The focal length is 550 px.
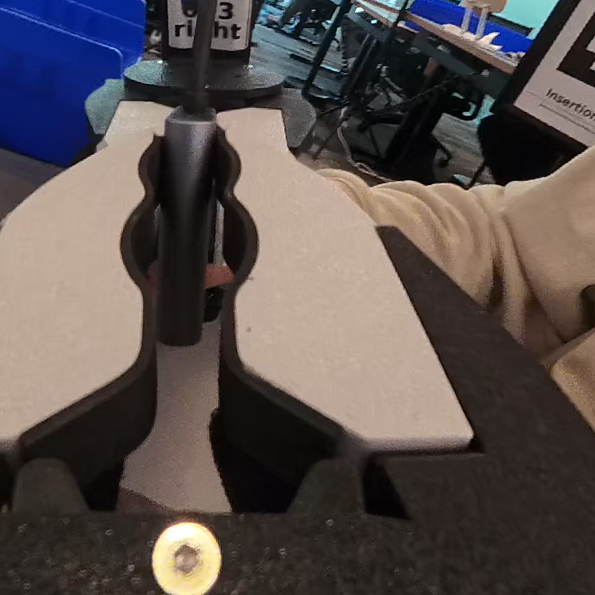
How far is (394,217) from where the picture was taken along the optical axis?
41.4 cm

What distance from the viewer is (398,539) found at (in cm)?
5.9

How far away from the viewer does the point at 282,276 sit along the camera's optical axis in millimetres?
87

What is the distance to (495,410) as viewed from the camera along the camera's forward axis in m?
0.076

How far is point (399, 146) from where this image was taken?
126.42 inches

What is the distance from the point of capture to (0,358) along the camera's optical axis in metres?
0.069

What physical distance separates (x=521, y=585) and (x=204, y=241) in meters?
0.086

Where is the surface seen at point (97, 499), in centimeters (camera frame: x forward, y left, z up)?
(21.7, 7.7, -7.2)

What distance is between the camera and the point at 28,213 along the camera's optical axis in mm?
89

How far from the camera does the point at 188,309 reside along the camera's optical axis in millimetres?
130

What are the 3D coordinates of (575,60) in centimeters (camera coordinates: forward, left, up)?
(75.2, -35.6, 31.8)

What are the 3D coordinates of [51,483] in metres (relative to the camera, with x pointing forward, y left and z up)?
(0.060, 0.026, -0.019)

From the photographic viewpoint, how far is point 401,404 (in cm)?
7.4
